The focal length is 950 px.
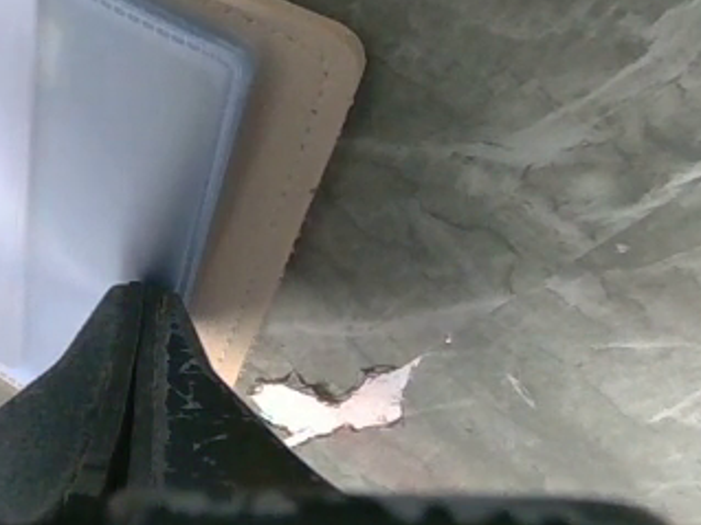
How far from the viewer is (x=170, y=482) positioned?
0.076m

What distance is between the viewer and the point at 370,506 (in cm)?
3.5

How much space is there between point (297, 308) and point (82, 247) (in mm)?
37

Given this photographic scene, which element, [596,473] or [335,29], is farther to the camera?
[596,473]

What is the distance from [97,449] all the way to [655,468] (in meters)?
0.085

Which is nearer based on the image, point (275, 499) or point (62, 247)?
point (275, 499)

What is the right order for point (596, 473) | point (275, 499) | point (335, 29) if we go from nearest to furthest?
1. point (275, 499)
2. point (335, 29)
3. point (596, 473)

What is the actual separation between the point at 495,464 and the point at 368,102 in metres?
0.061

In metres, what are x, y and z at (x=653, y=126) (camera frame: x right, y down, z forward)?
(0.033, -0.015, 0.110)

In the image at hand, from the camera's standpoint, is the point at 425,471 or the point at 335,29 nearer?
the point at 335,29

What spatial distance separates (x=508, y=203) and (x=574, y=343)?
2.2cm

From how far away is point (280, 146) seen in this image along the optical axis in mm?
128

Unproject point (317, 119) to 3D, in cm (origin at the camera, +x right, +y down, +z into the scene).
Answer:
(-0.5, -1.9, 12.4)

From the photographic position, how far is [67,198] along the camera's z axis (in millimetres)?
145

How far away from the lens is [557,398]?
0.453 feet

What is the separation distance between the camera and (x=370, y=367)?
149 millimetres

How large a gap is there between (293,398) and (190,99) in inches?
2.23

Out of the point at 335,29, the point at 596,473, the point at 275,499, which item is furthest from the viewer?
the point at 596,473

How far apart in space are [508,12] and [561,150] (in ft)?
0.059

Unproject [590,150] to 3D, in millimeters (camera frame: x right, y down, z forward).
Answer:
(27, -13, 115)

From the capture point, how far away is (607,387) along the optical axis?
13.3cm

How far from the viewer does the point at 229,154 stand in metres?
0.130

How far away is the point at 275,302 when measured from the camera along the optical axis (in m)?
0.148
